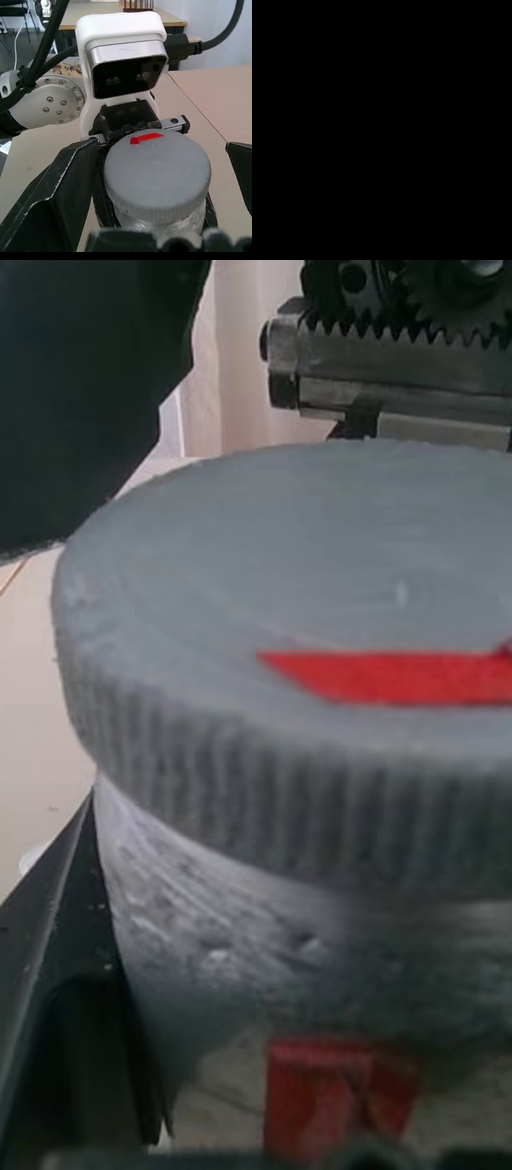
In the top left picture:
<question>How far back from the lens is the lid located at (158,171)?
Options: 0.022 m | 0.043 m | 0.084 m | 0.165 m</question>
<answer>0.084 m</answer>
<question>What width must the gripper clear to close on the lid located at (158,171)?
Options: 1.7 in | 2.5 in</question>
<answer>1.7 in</answer>
